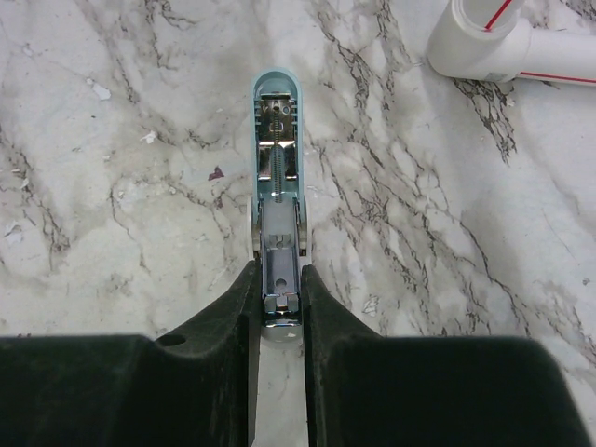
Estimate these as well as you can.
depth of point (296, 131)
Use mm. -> approximately 156 mm
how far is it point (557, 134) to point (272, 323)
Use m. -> approximately 0.204 m
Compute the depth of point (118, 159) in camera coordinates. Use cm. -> approximately 21.3 cm
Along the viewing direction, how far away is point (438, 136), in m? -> approximately 0.216 m
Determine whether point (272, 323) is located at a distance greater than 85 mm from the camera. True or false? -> true
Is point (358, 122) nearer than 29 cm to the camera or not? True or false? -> true
